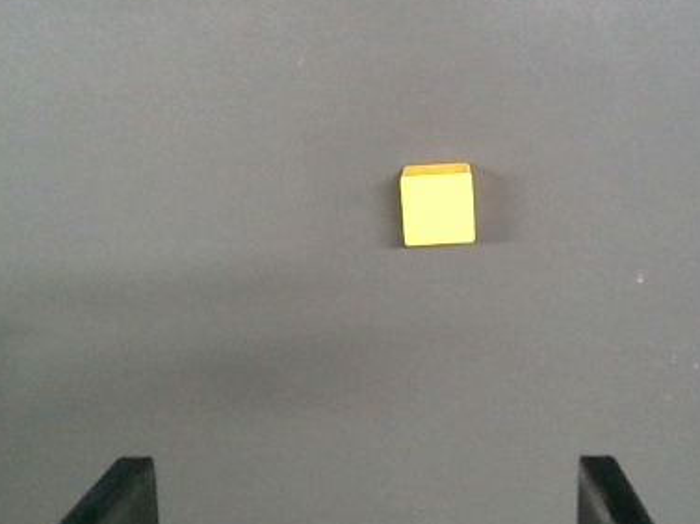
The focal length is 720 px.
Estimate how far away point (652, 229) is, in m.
0.552
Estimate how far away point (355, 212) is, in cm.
56.1
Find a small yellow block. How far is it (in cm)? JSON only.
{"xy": [439, 188], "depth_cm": 50.0}
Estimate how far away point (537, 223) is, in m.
0.556
